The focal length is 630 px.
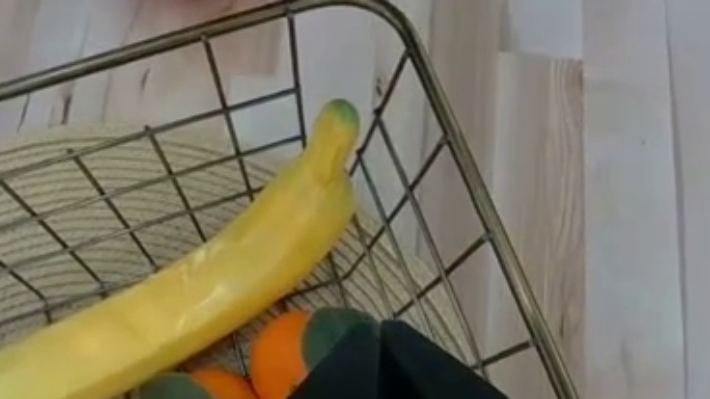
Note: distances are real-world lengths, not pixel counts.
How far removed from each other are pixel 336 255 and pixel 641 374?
14.2 centimetres

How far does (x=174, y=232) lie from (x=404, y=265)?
0.348ft

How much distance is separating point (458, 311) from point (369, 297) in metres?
0.04

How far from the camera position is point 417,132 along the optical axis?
0.31m

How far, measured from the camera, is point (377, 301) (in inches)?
10.91

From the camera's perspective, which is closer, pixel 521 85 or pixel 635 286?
pixel 635 286

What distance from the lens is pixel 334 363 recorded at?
8.5 centimetres

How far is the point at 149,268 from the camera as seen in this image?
0.28 m

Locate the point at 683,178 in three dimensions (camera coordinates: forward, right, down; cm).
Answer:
(30.8, 15.7, -0.9)

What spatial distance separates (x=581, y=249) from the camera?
292 millimetres

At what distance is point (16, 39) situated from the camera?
31.6 centimetres

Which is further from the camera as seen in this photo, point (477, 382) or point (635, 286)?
point (635, 286)

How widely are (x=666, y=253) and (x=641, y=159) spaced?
0.156 feet

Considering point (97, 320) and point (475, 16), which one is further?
point (475, 16)

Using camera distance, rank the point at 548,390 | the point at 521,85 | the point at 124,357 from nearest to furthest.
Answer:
1. the point at 124,357
2. the point at 548,390
3. the point at 521,85

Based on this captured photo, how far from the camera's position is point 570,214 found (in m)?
0.30

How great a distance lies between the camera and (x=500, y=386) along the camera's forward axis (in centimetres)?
26.7

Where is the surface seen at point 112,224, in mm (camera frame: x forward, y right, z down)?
(283, -113, 12)

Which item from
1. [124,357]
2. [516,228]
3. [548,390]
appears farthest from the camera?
[516,228]

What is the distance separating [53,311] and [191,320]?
0.10m

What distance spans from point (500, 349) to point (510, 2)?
0.18m

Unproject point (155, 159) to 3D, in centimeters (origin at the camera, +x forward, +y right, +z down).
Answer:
(29.6, -9.6, -1.9)

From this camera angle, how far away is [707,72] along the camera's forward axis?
330 mm
